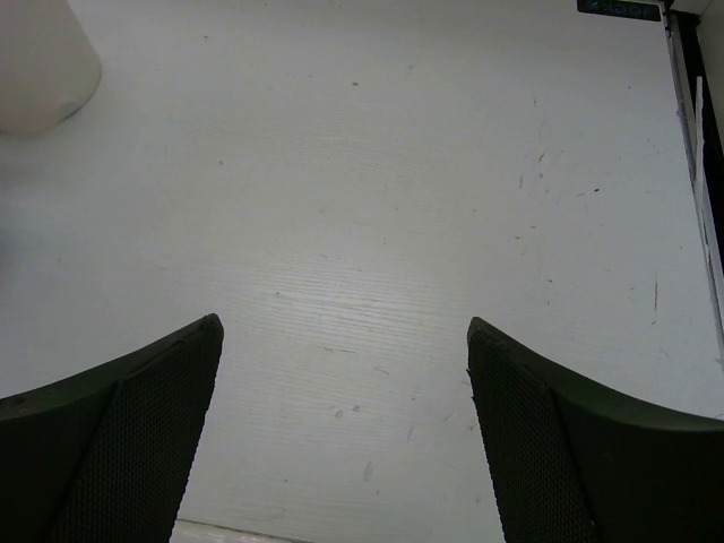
What is the distance between the camera and point x=625, y=380, in inches? A rough figure will do.
Answer:
~16 inches
Which is further into the scene, point x=574, y=119 or point x=164, y=265?
Answer:
point x=574, y=119
What distance is point x=427, y=498 from the camera at, in inches? A rough figure will do.
Answer:
~14 inches
